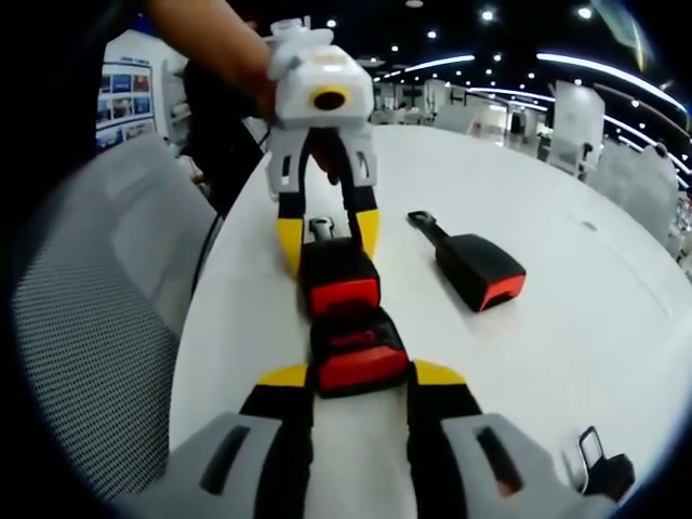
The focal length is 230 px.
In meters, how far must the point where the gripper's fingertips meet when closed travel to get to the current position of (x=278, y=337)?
0.060

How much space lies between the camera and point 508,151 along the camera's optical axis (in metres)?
0.769

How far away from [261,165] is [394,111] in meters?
5.557

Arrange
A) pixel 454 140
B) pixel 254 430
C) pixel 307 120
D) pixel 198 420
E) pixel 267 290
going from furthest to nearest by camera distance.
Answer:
pixel 454 140
pixel 267 290
pixel 307 120
pixel 198 420
pixel 254 430

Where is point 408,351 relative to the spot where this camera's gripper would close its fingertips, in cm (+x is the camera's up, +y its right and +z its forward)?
(0.9, 2.9, 0.6)

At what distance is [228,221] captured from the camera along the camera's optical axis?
0.298 m

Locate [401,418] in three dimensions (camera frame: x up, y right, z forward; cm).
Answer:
(-8.0, 2.5, 9.9)

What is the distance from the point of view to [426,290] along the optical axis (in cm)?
17.1

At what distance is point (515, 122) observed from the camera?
3.837m

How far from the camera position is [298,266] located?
17.7 centimetres

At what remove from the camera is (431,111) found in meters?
4.794

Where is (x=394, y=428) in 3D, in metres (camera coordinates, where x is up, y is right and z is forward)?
(-0.083, 0.021, 0.095)

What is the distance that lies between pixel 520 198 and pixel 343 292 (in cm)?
39.1

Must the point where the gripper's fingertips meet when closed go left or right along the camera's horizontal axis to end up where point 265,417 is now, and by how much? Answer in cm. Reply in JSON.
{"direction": "left", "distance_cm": 3.3}

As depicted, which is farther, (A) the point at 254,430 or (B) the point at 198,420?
(B) the point at 198,420

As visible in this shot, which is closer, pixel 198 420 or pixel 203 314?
pixel 198 420

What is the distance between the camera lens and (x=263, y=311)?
163mm

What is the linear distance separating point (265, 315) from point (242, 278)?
0.056 m

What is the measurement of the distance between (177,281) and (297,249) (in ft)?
0.484

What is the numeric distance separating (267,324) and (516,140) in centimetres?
641.0

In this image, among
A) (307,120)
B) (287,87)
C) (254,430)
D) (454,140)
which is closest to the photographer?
(254,430)

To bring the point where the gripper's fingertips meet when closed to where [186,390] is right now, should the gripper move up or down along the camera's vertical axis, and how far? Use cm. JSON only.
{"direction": "down", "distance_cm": 2.2}

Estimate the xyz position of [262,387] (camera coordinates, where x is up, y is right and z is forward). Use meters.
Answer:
(-0.049, -0.037, 0.078)

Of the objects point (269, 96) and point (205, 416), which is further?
point (269, 96)

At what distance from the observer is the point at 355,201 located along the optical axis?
0.605ft

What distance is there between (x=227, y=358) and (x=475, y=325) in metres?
0.173

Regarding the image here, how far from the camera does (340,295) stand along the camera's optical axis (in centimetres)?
13.9
